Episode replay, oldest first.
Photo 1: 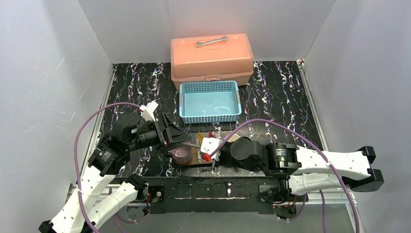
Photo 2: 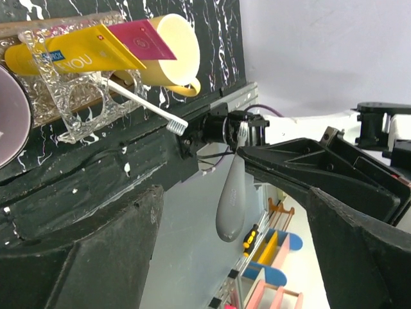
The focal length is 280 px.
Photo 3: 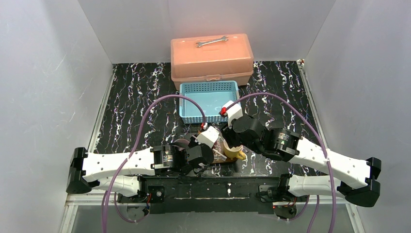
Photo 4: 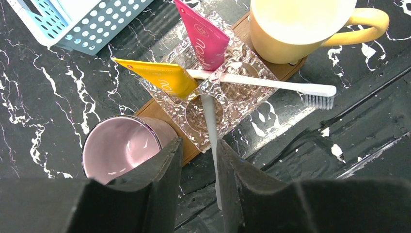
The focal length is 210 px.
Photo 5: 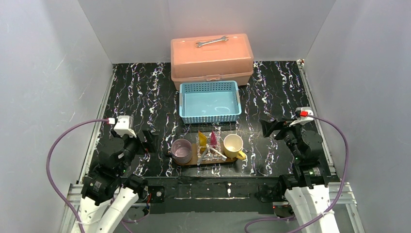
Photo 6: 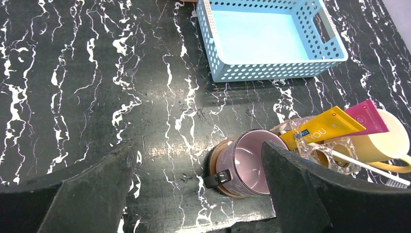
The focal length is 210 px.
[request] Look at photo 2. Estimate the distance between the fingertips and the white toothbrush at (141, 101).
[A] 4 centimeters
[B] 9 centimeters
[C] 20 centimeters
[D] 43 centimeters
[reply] [C] 20 centimeters
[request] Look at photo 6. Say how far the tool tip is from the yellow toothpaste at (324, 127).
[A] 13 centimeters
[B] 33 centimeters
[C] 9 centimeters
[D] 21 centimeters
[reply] [D] 21 centimeters
